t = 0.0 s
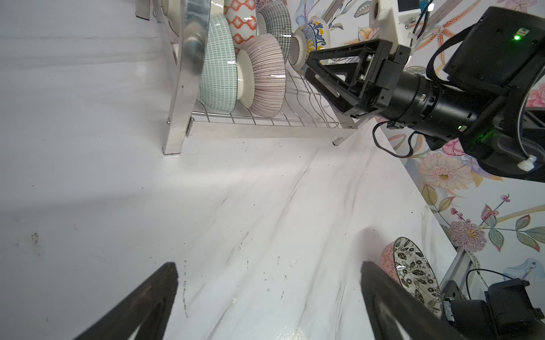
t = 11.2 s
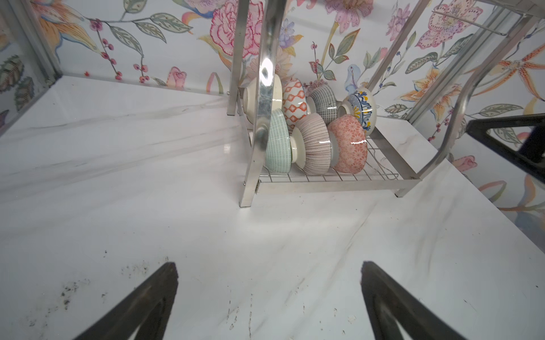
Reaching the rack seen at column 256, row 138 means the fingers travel 1.4 centimeters to the left, 0.6 centimeters up and 17.3 centimeters forward.
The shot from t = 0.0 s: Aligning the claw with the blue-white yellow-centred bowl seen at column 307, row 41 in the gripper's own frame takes 8.5 centimeters to the right and 12.6 centimeters up.
